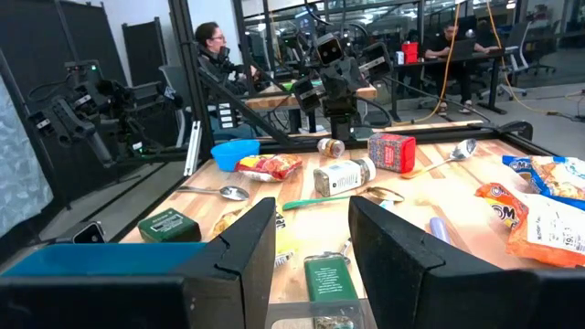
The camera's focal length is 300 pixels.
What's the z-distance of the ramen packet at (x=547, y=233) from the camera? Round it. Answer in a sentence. It's about 29 centimeters away.
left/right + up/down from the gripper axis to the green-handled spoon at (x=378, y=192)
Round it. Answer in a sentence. The sideways and vertical offset from the gripper's axis to the green-handled spoon at (x=378, y=192) is 13 centimeters right and 16 centimeters down.
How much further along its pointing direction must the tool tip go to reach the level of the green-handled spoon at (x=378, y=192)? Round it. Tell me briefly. 34 centimeters.
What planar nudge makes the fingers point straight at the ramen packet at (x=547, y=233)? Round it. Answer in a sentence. The offset is 24 centimeters right and 11 centimeters down.
